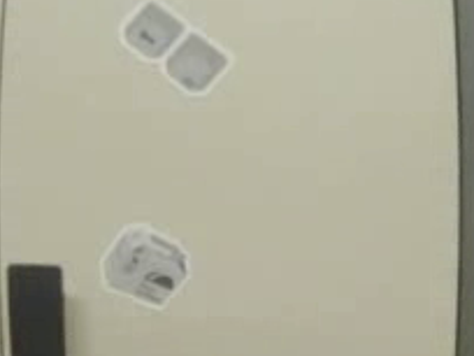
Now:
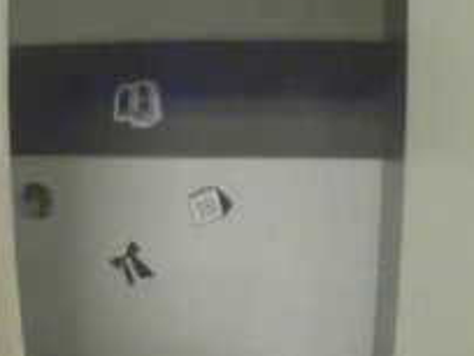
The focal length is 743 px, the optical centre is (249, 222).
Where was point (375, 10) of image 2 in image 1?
hidden
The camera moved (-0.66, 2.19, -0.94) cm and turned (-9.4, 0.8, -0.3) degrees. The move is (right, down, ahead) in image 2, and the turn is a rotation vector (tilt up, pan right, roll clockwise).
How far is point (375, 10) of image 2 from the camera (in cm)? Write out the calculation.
In image 1: hidden, so can't triangulate
Depth: about 68.7 cm
